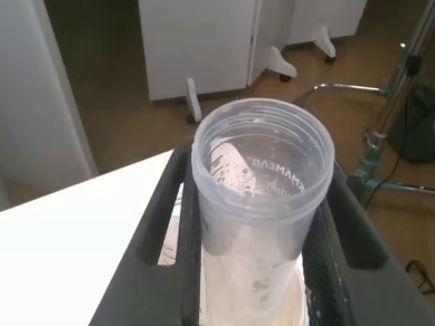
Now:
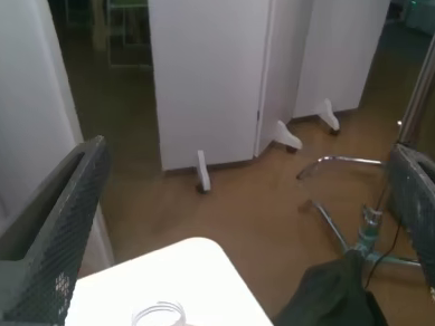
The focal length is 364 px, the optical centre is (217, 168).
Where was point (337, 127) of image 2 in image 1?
[333, 54]
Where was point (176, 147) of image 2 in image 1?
[164, 77]
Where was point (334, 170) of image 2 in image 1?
[331, 98]
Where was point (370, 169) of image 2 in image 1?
[367, 96]
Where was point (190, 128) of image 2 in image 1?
[179, 54]
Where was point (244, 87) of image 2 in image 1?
[237, 5]
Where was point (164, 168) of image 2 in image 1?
[152, 98]
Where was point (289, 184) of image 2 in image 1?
hidden
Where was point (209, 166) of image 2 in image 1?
[200, 96]
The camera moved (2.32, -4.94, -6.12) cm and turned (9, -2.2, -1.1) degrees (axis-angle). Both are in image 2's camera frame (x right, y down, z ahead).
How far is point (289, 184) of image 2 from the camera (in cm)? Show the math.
Same point in image 1: hidden, so can't triangulate
Estimated depth ~ 151.8 cm
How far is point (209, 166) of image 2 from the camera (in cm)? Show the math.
Same point in image 1: (200, 96)
Lens distortion: small
Without the rotation = (200, 96) rotated by (-9, 2.2, 1.1) degrees = (215, 154)
Shift in y = 154 - 166 = -12 px
Pixels from centre = 154 - 168 = -14 px
Depth = (focal length * move down - pixels from centre * move ahead) / shift = (364 * (-4.94) - (-14) * (-6.12)) / (-12) = (-1798.16 - 85.68) / (-12) = -1883.84 / (-12) = 157.0 cm
